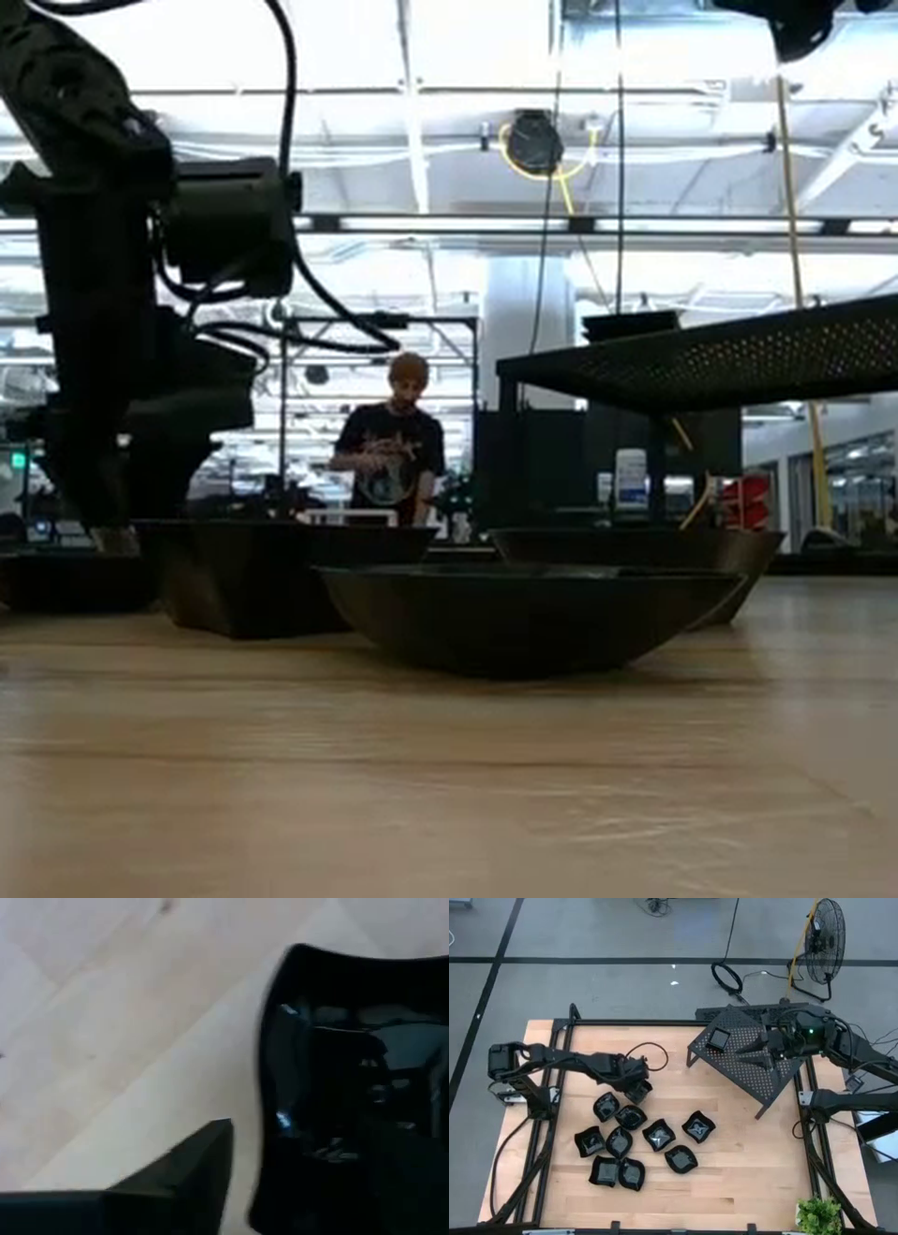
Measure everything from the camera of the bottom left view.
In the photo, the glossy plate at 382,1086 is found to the right of the gripper.
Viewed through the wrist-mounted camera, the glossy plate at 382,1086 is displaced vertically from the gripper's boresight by 0.016 m up.
